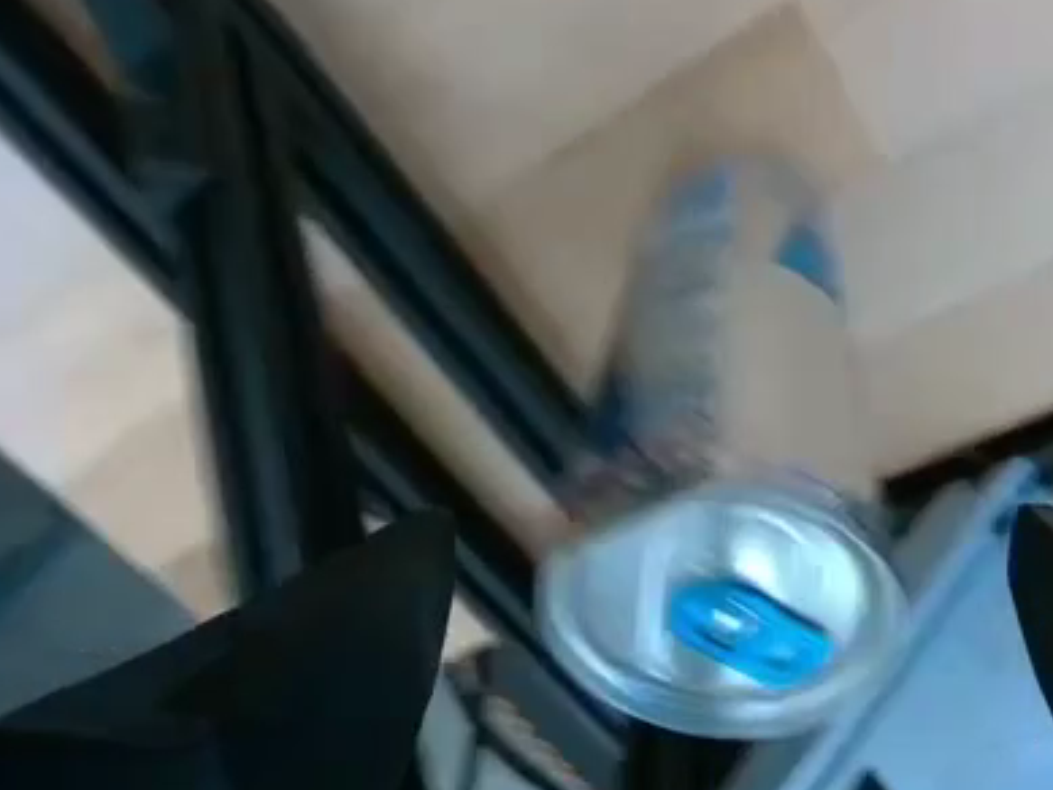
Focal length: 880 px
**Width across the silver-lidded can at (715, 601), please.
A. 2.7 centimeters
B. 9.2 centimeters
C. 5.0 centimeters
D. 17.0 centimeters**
C

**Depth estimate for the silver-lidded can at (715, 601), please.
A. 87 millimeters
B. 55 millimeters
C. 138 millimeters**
C

